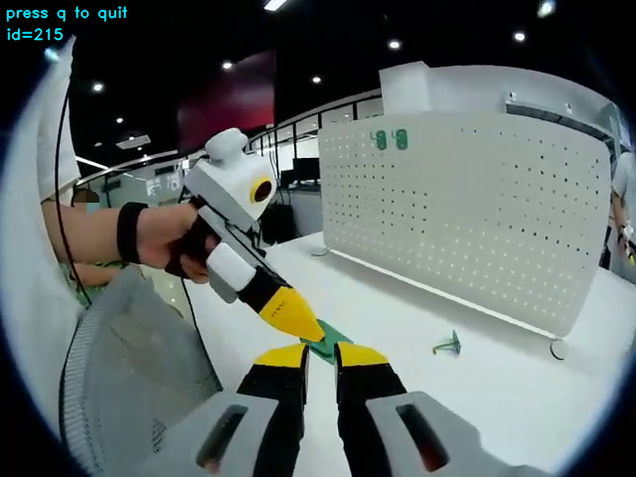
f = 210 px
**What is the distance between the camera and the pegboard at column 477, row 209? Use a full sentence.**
By my estimate, the pegboard at column 477, row 209 is 0.290 m from the camera.

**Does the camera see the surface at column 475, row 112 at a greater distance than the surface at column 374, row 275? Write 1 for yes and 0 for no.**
0

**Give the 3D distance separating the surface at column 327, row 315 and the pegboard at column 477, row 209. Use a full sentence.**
distance from the surface at column 327, row 315 to the pegboard at column 477, row 209 is roughly 0.336 m

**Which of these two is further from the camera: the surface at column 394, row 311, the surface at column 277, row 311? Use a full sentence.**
For the surface at column 394, row 311 versus the surface at column 277, row 311, the deeper object is the surface at column 394, row 311.

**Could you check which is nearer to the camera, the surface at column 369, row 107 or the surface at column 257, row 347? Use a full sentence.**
Of the surface at column 257, row 347 and the surface at column 369, row 107, the one nearer the lens is the surface at column 257, row 347.

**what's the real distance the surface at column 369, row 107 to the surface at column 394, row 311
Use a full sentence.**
A straight line from the surface at column 369, row 107 to the surface at column 394, row 311 would be 4.006 m long.

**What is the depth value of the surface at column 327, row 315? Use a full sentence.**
Seen from the camera, the surface at column 327, row 315 lies at a depth of 0.371 m.

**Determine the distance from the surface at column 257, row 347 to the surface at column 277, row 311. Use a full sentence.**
Going straight from the surface at column 257, row 347 to the surface at column 277, row 311 covers 0.211 m.

